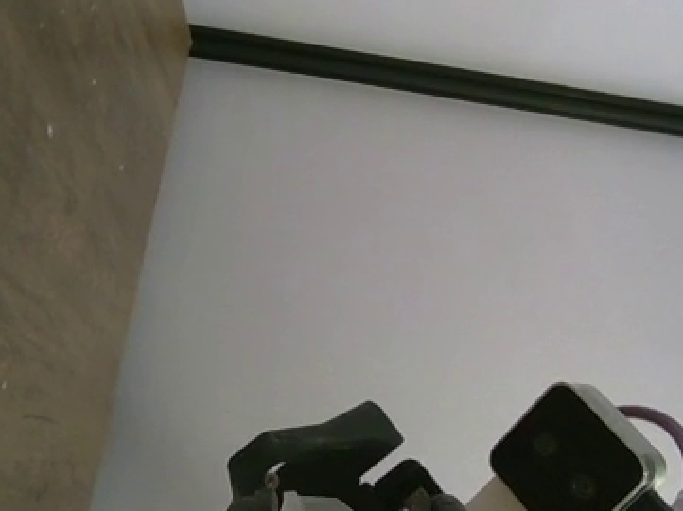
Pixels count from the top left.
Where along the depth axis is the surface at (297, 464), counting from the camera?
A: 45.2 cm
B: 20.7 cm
B

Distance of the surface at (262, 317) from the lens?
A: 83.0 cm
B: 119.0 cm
A

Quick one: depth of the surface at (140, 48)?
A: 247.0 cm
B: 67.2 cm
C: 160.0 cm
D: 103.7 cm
B

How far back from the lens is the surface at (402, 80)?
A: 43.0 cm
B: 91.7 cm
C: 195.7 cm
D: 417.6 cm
B

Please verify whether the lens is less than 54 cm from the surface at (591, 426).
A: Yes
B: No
A

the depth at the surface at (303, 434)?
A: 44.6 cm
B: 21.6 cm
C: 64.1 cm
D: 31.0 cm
B

